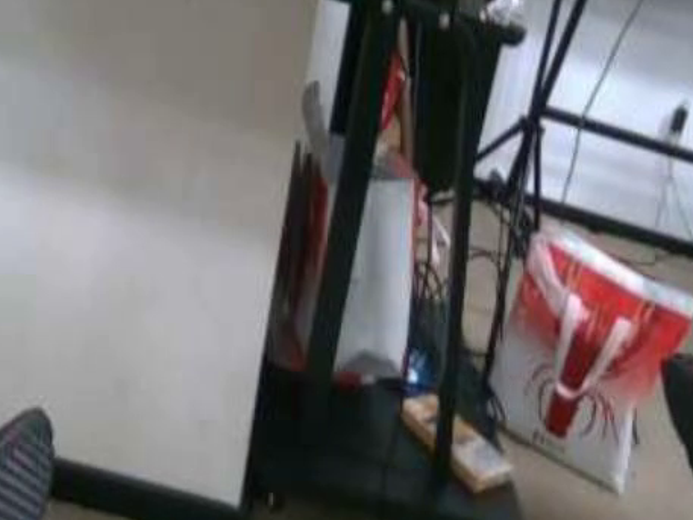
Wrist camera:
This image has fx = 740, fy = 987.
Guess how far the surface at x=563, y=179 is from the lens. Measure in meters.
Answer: around 2.95 m
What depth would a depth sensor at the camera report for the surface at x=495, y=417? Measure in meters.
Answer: around 1.40 m
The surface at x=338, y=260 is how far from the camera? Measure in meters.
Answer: around 0.99 m
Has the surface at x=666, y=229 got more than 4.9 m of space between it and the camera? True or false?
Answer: false
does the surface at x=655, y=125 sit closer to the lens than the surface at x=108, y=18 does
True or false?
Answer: false
